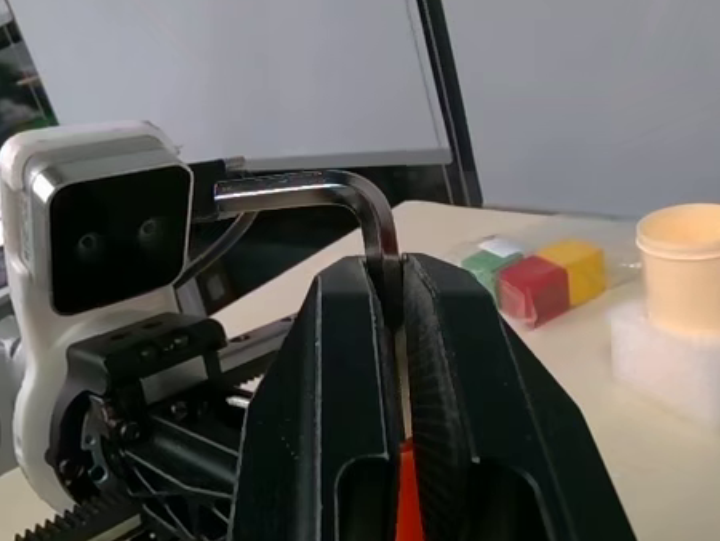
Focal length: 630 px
Input: Where along the depth axis is the spot at pixel (x=125, y=397), counting from the camera? I need it in m. A rough figure will do.
Output: ~0.15 m
Input: camera to the loose hex key near (x=309, y=188) distance pls
I need it in m. A rough figure will do.
Output: ~0.11 m
Input: Which is at a greater distance from the camera, the spot at pixel (x=135, y=445) or the spot at pixel (x=663, y=228)?
Output: the spot at pixel (x=663, y=228)
